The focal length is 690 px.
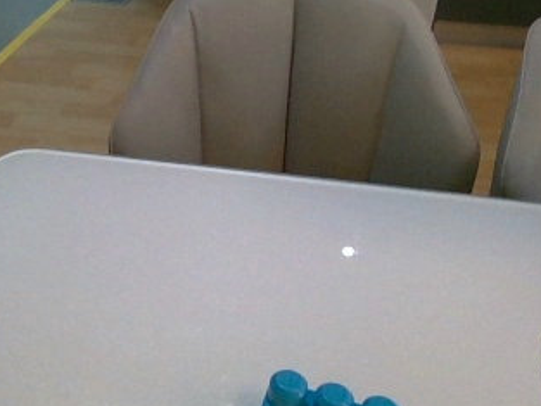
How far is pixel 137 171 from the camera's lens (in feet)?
2.72

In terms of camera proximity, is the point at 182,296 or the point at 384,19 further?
the point at 384,19

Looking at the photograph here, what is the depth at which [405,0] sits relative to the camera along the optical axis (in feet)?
2.85

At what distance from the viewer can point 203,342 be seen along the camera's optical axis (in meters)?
0.59

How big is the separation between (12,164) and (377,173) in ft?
1.51

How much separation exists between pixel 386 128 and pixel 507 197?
0.559 ft

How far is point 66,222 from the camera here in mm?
725

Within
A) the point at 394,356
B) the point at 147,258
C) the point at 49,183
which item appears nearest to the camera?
the point at 394,356

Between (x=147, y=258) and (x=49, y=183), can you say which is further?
(x=49, y=183)

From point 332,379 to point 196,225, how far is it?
0.25 meters

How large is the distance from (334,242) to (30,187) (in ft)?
1.15

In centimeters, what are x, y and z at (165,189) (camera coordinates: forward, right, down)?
(80.5, -12.5, -1.6)

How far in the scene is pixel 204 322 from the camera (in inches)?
24.14

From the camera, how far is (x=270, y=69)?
0.88 m

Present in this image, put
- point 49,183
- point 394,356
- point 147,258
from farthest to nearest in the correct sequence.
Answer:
point 49,183 > point 147,258 > point 394,356

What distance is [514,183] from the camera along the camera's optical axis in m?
0.88

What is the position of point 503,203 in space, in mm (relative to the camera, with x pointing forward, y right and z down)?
(832, 269, -1)

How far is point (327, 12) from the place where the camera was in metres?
0.85

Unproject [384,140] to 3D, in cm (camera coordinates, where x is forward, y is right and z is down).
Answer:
(89.1, 14.2, -7.9)

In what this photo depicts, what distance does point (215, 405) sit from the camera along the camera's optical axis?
0.53 metres

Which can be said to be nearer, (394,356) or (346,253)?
(394,356)

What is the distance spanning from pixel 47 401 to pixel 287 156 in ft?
1.65

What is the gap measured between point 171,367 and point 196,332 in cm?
4.6
